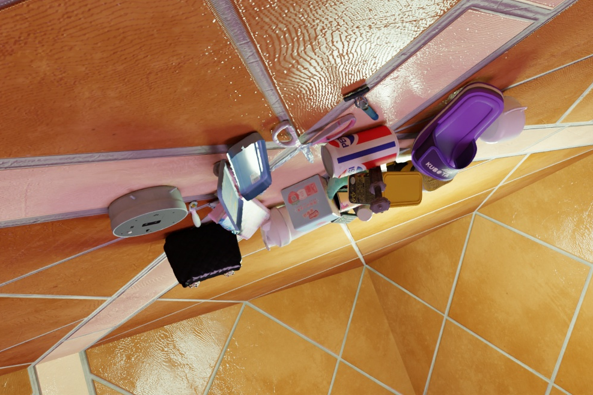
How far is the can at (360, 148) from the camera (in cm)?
101.3
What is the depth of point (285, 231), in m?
1.281
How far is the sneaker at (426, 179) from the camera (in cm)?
133.8
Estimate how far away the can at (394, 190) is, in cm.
115.4
